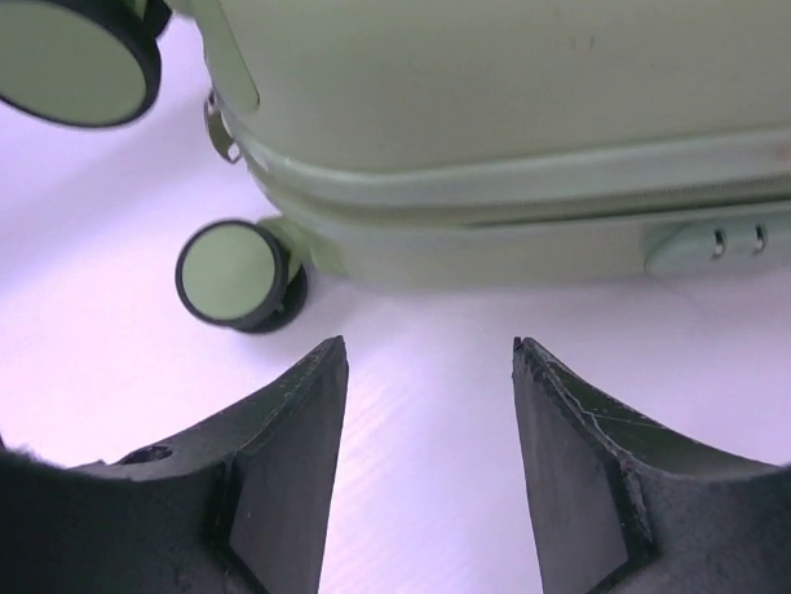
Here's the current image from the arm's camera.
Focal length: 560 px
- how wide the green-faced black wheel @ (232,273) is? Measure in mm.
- Best guess: 50 millimeters.
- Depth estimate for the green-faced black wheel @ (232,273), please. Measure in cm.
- I'd estimate 26.6 centimeters.
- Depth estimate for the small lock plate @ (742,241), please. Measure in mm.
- It's about 201 millimeters away.
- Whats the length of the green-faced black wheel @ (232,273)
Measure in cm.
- 7.3 centimeters or so.
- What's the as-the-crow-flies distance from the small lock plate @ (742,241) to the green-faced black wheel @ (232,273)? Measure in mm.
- They're about 218 millimeters apart.
